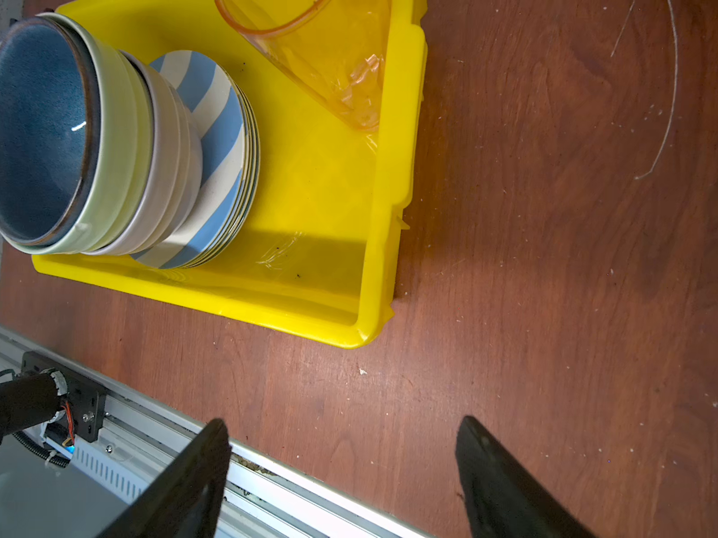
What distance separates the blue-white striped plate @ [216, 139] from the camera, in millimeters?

approximately 272mm

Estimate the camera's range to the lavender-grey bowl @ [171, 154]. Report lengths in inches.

approximately 8.5in

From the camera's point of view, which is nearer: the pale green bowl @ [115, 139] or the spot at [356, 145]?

the pale green bowl @ [115, 139]

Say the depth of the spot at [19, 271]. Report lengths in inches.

approximately 19.0in

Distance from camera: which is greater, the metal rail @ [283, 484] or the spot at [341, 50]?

the metal rail @ [283, 484]

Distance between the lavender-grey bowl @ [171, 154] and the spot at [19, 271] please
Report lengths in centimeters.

approximately 51.8cm

